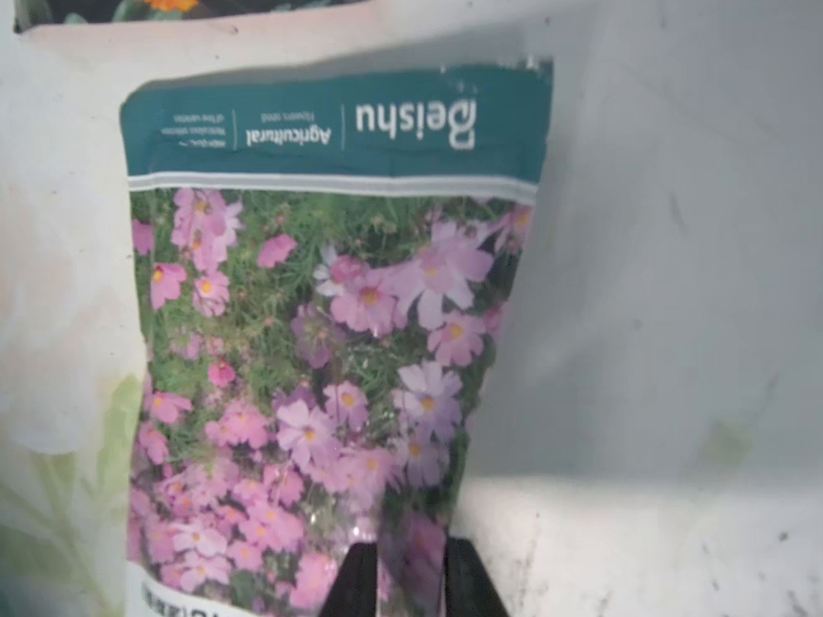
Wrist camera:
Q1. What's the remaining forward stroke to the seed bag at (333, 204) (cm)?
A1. Approx. 3.6 cm.

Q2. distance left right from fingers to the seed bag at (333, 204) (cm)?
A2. 1.6 cm left.

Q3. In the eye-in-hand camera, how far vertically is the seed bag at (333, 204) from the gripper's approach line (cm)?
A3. Looks like 6.5 cm up.

